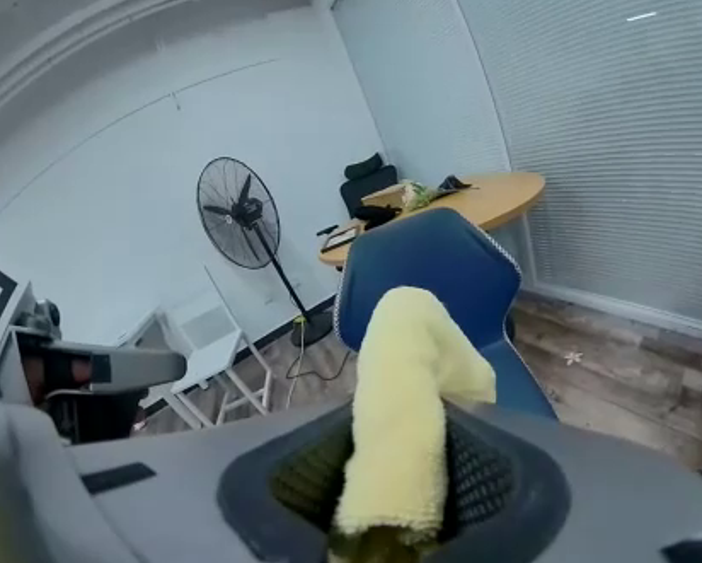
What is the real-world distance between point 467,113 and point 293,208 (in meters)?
1.409

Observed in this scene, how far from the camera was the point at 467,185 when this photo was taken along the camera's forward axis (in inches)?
38.55

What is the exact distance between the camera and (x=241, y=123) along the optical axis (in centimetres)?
169.6

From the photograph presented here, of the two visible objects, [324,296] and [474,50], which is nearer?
[474,50]

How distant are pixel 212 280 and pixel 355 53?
73.97 inches

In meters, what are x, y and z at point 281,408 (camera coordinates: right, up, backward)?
(-0.399, -0.704, -1.390)

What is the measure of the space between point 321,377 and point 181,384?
2.458 feet

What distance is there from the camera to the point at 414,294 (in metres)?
0.112

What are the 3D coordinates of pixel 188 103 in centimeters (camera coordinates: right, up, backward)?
(-123.2, 123.9, -153.5)

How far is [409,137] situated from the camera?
1562 millimetres

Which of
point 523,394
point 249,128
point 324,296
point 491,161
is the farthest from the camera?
point 324,296

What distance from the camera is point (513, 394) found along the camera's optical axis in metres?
0.466

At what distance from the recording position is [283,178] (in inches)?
74.80

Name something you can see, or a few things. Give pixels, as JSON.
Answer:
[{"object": "yellow cloth", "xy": [397, 415]}]

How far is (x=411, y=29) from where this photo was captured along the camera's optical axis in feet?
3.405

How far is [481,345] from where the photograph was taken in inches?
24.11

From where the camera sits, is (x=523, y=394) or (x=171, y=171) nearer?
(x=523, y=394)

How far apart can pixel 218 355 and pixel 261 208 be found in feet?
3.122
